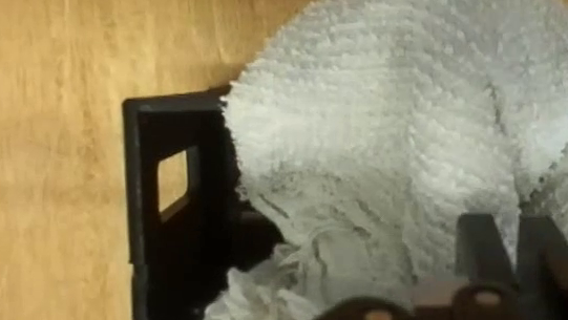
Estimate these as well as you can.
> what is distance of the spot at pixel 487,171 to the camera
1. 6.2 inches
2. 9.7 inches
1
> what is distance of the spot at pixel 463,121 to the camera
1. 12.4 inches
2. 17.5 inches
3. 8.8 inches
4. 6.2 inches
4
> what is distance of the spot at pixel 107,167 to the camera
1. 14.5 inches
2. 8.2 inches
1
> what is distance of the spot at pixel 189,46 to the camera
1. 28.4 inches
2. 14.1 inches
2
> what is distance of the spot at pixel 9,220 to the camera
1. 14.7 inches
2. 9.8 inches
1
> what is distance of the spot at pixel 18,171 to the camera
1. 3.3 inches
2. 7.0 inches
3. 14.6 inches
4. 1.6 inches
3
